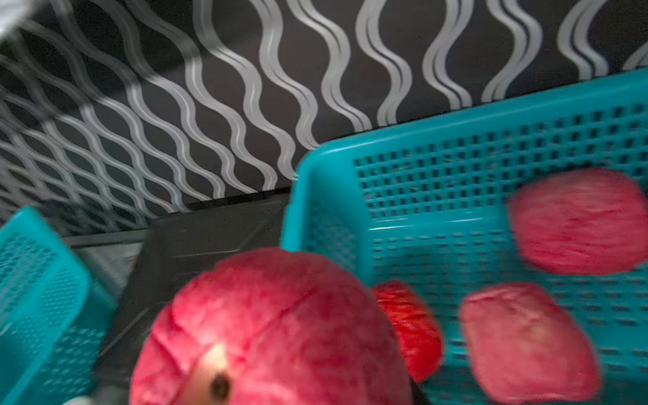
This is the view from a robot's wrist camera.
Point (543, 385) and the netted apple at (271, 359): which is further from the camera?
point (543, 385)
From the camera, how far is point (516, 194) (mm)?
277
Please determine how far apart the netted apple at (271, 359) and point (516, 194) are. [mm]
279
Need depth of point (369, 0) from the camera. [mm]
209
